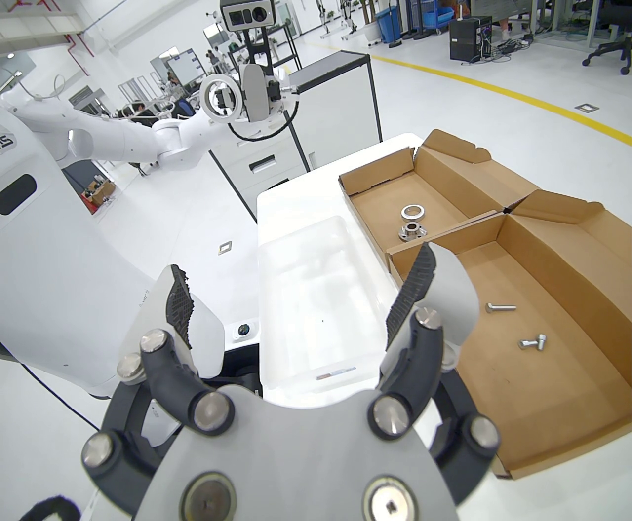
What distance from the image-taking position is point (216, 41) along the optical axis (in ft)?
15.460

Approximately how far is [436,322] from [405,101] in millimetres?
3334

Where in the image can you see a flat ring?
[412,211]

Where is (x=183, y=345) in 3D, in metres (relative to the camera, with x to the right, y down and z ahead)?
(-0.042, 0.033, 0.081)

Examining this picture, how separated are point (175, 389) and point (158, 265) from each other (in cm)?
264.6

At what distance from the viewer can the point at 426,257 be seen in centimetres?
9.3

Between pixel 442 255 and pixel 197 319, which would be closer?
pixel 442 255

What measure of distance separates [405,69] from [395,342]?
14.777ft

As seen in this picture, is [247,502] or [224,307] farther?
[224,307]

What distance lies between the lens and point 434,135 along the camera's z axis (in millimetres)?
618

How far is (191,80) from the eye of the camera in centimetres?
472.4

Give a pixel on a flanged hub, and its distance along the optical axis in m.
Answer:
[411, 231], 0.499 m

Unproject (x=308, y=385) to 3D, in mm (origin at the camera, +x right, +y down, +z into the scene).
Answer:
(4, 224, 390)

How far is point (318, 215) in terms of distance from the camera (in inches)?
27.03

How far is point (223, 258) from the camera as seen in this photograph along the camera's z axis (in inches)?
77.74

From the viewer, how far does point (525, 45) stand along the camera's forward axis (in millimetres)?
2587

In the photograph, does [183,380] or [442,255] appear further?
[442,255]

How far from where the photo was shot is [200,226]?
8.223ft

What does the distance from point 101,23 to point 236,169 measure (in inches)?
266.15
